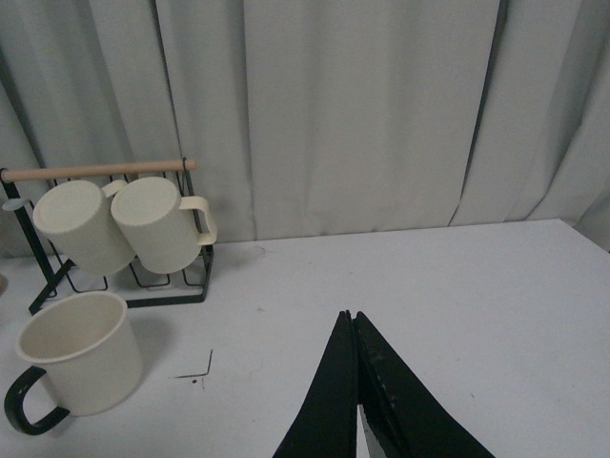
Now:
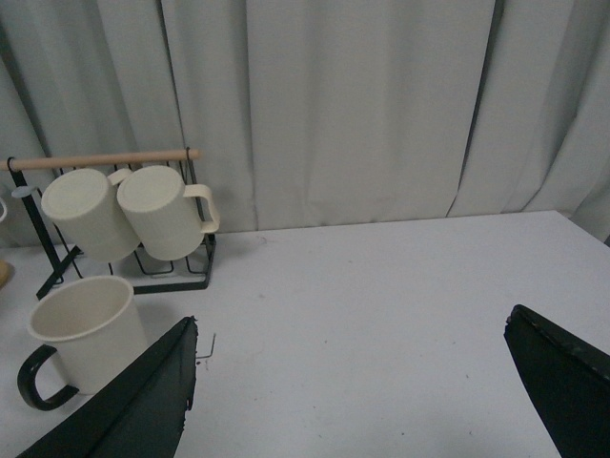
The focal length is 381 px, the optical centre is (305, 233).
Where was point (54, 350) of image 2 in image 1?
[44, 372]
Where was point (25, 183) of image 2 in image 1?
[17, 195]
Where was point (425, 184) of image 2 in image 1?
[427, 193]
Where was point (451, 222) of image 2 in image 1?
[453, 231]
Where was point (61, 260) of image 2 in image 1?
[55, 272]
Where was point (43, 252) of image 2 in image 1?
[36, 264]
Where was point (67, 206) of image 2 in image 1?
[59, 220]
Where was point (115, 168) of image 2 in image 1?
[111, 179]
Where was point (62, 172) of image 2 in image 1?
[56, 183]
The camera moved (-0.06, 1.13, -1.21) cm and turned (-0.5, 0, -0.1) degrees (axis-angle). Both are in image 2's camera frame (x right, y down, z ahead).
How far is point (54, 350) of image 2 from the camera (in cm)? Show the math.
Match in image 1: (44, 372)
Lens distortion: small
Without the rotation = (44, 372) rotated by (0.5, 0, 0.1) degrees = (45, 368)
Parallax in y = 368 - 350 = 18 px
Pixels from centre = 368 - 233 = 135 px
Depth = (focal length × move down - pixels from centre × move ahead) / parallax = (381 × 1.13 - 135 × (-1.21)) / 18 = (430.53 - (-163.35)) / 18 = 593.88 / 18 = 33.0 cm
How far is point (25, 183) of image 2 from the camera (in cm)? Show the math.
Match in image 1: (17, 195)
Lens distortion: small
Without the rotation = (17, 195) rotated by (0.5, 0, 0.1) degrees = (17, 191)
Parallax in x = 17 - 25 = -8 px, too small to triangulate
Depth by eye ≈ 49.4 cm
